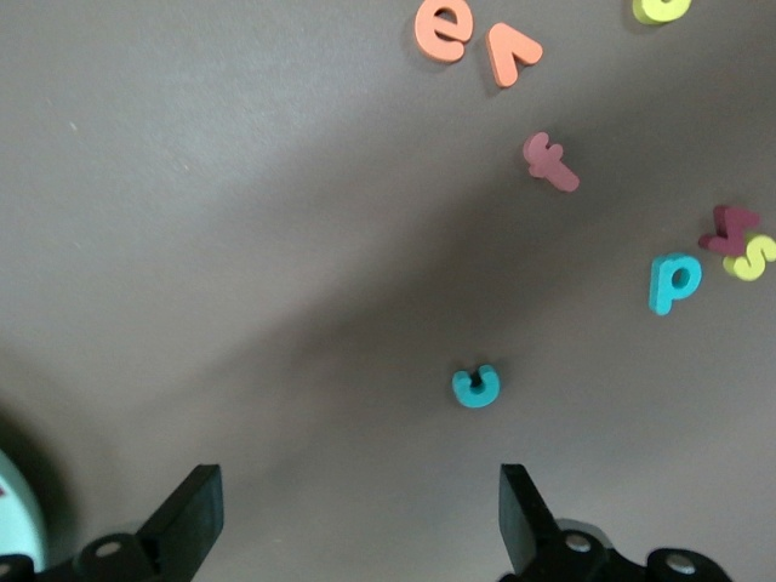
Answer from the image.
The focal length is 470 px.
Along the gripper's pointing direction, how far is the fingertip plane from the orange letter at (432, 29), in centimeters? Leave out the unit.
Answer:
5.0
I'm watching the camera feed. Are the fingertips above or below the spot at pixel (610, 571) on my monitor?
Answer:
above
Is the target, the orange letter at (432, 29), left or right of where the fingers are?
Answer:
right
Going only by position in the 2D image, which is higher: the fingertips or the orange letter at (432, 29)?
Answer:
the orange letter at (432, 29)
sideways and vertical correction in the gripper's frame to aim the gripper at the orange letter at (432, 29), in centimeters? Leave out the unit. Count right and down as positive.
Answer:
(2.7, -17.2)
